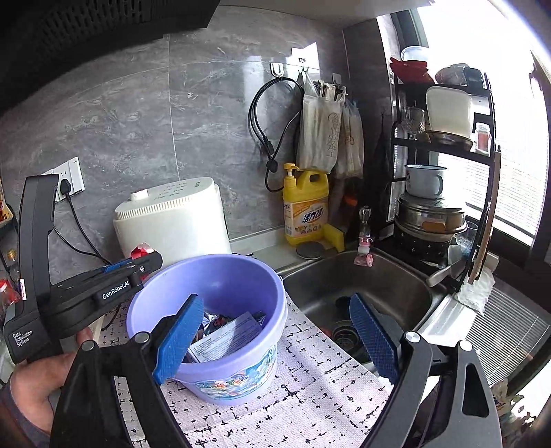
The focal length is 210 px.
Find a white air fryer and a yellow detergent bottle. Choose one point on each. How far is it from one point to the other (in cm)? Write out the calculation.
White air fryer: at (178, 218), depth ≈ 28.7 cm
Yellow detergent bottle: at (305, 195), depth ≈ 57.2 cm
Offset across the image ≈ 24.0 cm
Depth offset = 57.2 - 28.7 = 28.5 cm
Distance = sqrt(offset across the image^2 + depth offset^2) = sqrt(24.0^2 + 28.5^2) = 37.3 cm
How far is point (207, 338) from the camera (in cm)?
22.5
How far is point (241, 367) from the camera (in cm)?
15.8
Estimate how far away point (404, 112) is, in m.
0.43
